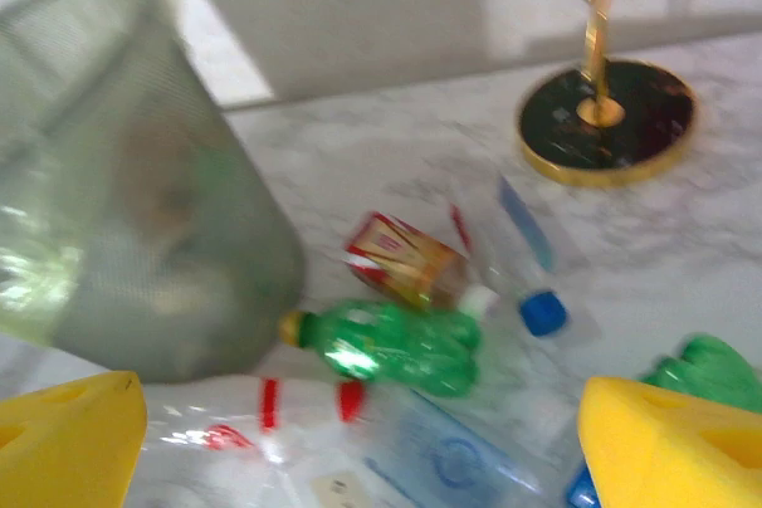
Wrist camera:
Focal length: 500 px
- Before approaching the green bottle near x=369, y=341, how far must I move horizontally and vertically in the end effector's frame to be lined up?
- Go 0.004 m right and 0.163 m down.
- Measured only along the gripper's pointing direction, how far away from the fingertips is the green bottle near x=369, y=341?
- Around 0.216 m forward.
